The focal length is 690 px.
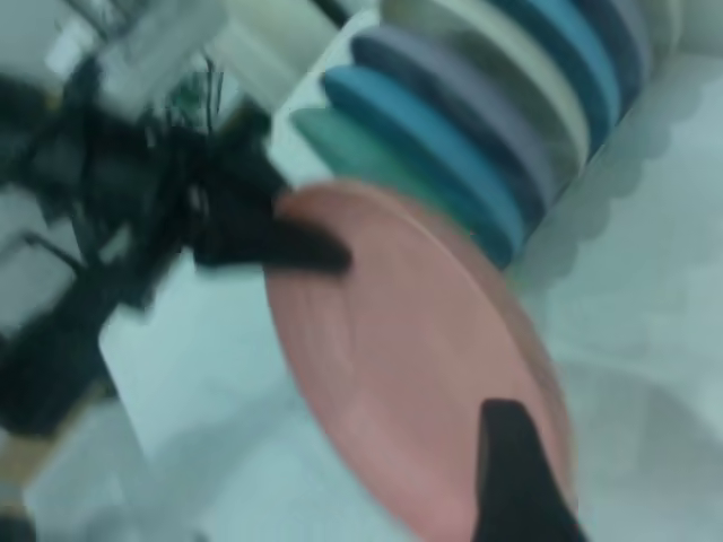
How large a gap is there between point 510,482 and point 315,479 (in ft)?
1.64

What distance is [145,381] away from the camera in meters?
0.81

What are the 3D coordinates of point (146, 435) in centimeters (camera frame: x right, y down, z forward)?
(-22.8, 17.3, 75.5)

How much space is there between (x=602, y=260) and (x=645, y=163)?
0.276 feet

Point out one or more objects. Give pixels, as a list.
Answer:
- plate (407, 361)

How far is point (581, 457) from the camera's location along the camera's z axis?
0.44 meters

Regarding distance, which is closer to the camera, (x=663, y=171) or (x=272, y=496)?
(x=663, y=171)

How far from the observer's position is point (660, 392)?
42.6cm

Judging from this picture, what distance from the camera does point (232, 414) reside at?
2.234 ft

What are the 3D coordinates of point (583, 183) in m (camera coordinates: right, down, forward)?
(0.179, -0.073, 0.541)

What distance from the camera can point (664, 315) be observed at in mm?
448

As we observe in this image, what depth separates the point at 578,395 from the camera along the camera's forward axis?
45.8 centimetres

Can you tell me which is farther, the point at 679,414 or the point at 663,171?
the point at 663,171

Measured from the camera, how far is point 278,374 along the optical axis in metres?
0.67

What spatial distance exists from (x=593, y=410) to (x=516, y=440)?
370 millimetres

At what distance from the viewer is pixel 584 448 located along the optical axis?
43.9 cm

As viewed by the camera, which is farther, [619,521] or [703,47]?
[703,47]

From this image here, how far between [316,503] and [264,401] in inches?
5.21
